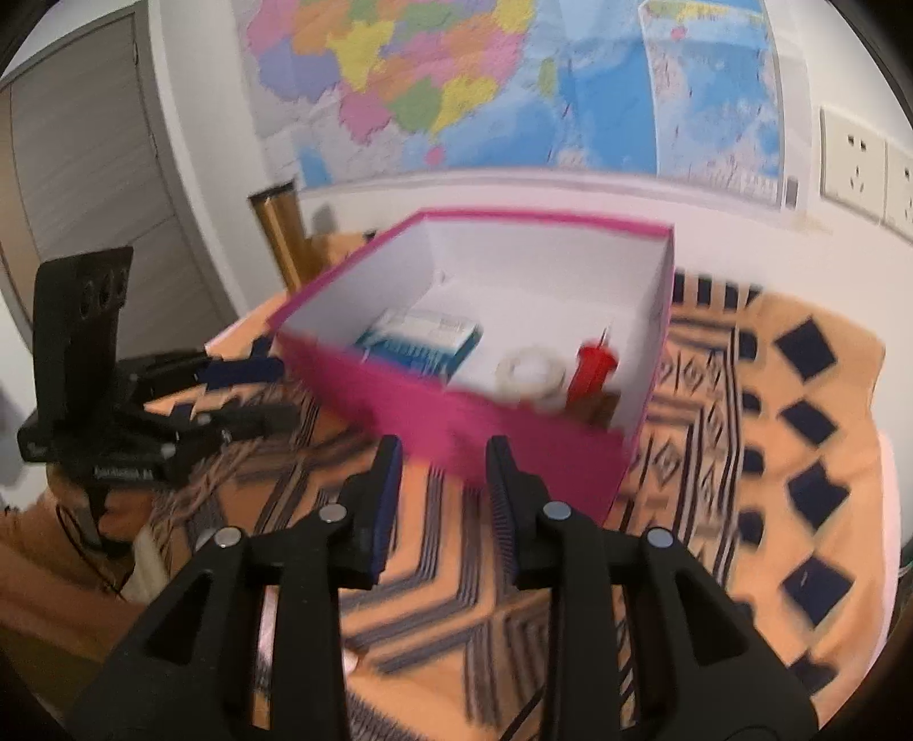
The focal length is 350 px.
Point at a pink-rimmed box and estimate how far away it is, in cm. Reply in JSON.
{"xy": [540, 279], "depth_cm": 37.1}
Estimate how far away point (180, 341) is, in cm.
118.8
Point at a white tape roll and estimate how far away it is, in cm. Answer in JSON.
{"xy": [530, 374], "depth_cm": 30.5}
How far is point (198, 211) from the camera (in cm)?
109.0
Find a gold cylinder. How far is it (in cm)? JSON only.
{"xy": [299, 261], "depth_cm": 54.9}
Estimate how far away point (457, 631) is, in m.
0.158
